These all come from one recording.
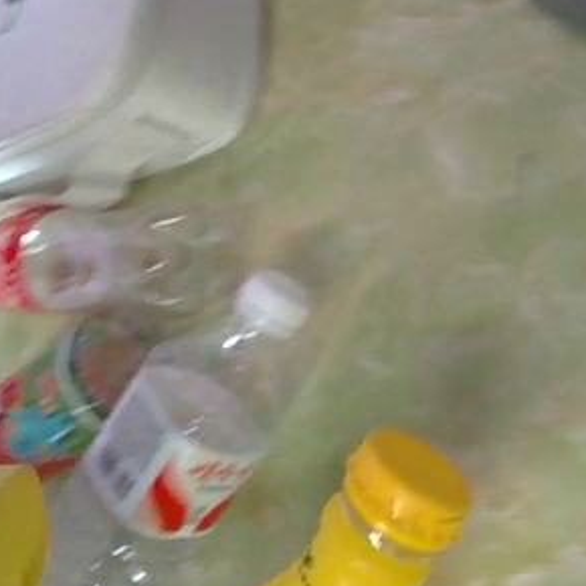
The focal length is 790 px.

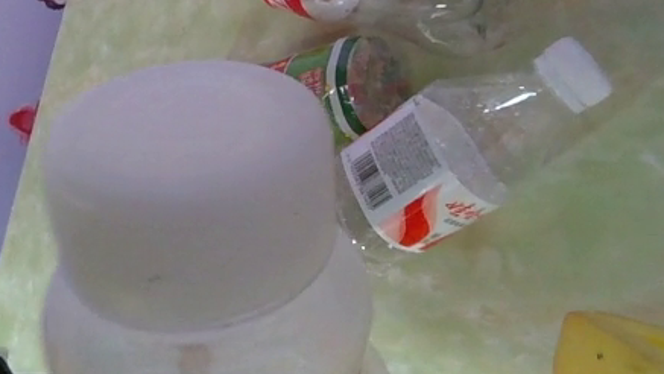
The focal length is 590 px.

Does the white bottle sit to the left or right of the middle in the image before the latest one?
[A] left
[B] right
A
